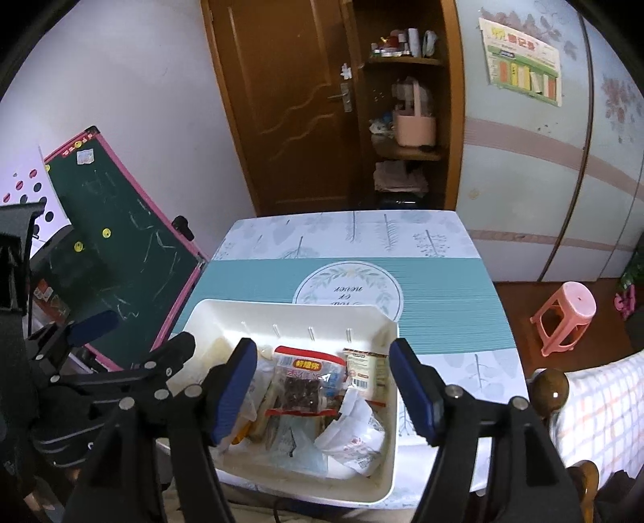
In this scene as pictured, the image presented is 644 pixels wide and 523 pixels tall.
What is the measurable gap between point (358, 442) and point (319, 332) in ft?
0.644

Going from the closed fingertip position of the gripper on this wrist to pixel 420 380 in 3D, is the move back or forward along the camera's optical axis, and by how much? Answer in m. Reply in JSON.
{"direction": "back", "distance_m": 0.047}

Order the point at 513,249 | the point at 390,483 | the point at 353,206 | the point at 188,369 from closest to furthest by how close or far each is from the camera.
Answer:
the point at 390,483 → the point at 188,369 → the point at 513,249 → the point at 353,206

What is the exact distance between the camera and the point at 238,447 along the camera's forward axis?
0.886ft

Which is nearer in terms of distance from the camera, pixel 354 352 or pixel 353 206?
pixel 354 352

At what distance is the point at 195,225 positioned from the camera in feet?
3.967

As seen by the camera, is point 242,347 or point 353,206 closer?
point 242,347

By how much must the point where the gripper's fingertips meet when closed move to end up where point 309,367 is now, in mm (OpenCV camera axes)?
(-16, 67, 139)

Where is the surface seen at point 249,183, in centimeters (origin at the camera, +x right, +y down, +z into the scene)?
(-54.4, -69.8, 169.0)

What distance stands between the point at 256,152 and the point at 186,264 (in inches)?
44.26

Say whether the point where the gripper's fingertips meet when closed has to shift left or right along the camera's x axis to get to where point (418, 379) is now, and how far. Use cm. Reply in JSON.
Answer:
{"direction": "right", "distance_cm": 3.5}

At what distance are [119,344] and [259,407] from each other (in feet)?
1.727

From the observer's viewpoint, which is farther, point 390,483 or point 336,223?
point 336,223

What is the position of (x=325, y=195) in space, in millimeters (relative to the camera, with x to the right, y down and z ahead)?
(23, -590, 1718)

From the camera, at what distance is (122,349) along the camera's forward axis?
0.496 m

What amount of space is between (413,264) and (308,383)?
0.346 metres

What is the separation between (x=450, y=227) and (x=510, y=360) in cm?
37.6

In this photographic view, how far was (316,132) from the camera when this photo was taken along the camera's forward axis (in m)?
1.380

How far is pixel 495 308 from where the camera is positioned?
377mm

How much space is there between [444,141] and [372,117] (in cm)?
64.0

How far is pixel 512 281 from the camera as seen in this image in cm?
117.5

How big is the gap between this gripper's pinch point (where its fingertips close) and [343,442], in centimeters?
14.8

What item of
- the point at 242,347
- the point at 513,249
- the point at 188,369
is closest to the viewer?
the point at 242,347

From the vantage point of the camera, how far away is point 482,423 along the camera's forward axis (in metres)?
0.061

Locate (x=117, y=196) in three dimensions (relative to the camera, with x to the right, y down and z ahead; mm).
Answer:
(-645, -253, 544)

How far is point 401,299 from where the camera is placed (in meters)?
0.431

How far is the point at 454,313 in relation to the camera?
39.0cm
